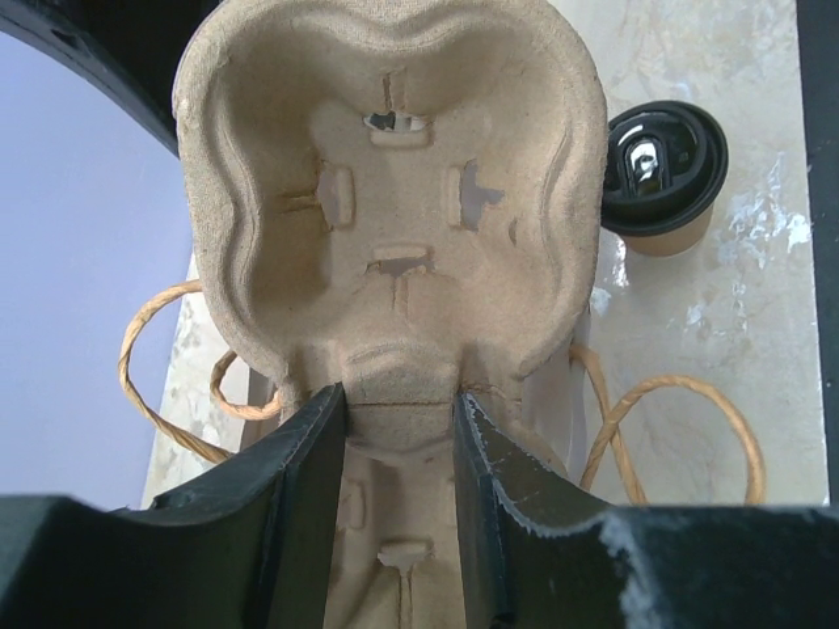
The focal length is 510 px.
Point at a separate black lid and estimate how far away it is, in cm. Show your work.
Pixel: (669, 150)
Edges: (664, 101), (664, 232)
Size in pixels = 232 − 101 = 131 px
Physical size ≈ 8.3 cm
Distance from the camera = focal length × physical size / size in pixels = 510 × 8.3 / 131 = 32.3 cm
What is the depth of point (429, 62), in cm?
12.6
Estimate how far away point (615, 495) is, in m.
0.371
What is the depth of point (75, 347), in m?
0.592
